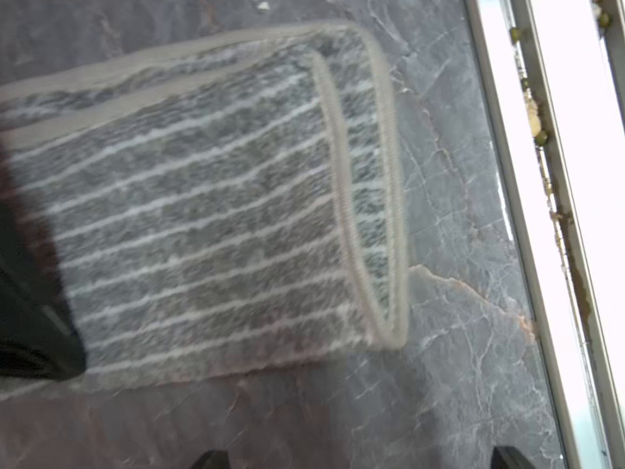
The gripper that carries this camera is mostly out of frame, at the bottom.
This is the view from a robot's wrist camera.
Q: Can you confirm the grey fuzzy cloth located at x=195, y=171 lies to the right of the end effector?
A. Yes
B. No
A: B
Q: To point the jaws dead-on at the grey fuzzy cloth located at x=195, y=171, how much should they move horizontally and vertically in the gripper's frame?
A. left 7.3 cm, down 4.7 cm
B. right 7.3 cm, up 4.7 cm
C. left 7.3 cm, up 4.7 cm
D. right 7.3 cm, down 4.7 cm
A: C
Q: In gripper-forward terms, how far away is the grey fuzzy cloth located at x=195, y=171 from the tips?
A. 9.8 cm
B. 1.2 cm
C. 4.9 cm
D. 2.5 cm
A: A
